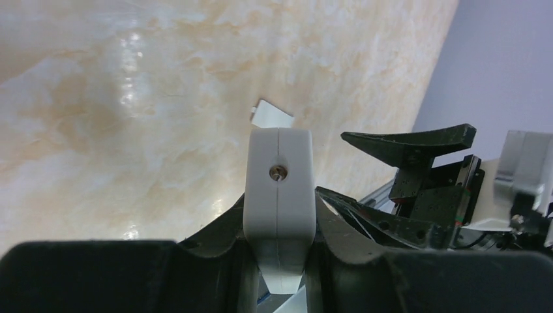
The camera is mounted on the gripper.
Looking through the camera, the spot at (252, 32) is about 22.2 cm away.
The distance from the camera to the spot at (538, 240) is 21.1 cm.
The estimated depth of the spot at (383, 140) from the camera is 28.2 cm.
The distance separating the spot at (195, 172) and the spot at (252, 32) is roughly 12.1 cm.
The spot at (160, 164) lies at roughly 20.4 cm from the camera.
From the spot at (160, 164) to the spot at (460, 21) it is 79.1 cm.
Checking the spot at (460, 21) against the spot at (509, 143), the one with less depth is the spot at (509, 143).
